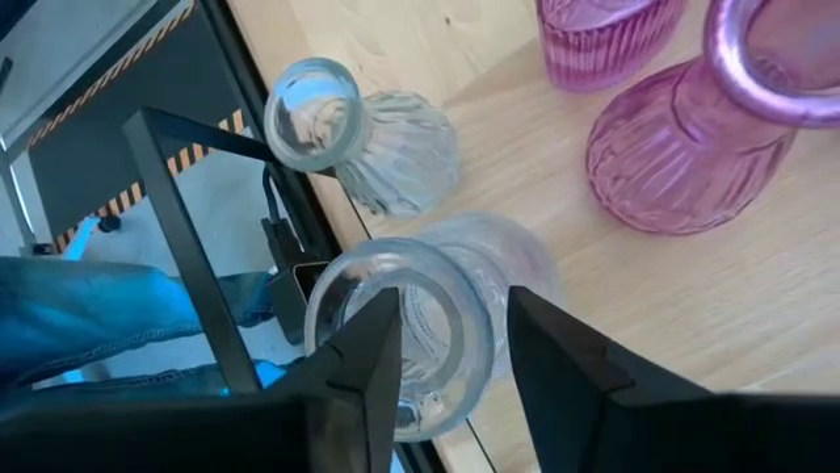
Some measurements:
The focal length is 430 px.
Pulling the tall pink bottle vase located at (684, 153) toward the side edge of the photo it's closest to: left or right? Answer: right
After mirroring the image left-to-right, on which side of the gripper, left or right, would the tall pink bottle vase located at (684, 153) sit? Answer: left
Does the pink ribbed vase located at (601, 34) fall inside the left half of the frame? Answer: no
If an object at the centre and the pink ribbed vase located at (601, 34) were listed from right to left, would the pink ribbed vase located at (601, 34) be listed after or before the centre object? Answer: before
